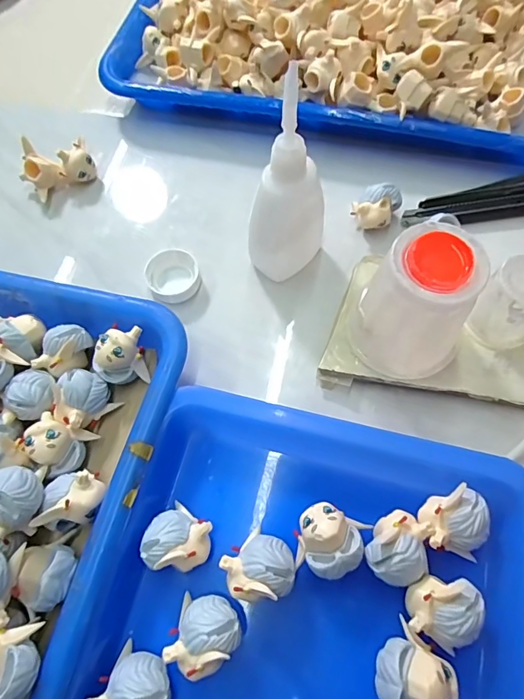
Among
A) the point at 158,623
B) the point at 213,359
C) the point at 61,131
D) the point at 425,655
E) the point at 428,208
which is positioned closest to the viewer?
the point at 425,655

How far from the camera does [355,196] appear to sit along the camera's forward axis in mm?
286

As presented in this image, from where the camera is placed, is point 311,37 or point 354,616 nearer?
point 354,616

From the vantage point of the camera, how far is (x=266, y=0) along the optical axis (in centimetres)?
28.4

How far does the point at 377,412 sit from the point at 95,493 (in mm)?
139

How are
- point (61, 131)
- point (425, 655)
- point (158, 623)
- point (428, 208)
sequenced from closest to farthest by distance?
1. point (425, 655)
2. point (158, 623)
3. point (428, 208)
4. point (61, 131)

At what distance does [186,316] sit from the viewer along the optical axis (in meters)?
0.251

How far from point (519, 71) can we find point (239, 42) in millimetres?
185

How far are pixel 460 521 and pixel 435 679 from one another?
2.18 inches

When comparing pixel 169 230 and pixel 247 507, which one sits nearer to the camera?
pixel 247 507

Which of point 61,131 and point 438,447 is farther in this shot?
point 61,131

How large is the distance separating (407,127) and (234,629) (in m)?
0.279

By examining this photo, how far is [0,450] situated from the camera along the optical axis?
18.7cm

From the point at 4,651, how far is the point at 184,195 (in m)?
0.247

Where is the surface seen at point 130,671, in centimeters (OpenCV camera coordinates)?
(-4.9, 12.1, 16.6)

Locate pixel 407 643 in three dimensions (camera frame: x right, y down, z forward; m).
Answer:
(0.055, 0.112, 0.169)

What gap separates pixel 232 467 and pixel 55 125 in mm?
275

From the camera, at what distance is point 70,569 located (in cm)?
18.3

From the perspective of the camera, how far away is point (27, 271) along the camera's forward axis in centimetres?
26.8

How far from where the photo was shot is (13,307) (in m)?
0.237

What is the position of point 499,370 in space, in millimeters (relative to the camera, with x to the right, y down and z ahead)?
(120, 11, 223)

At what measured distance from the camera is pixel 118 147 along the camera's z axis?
30.9 centimetres

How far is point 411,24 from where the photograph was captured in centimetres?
26.3
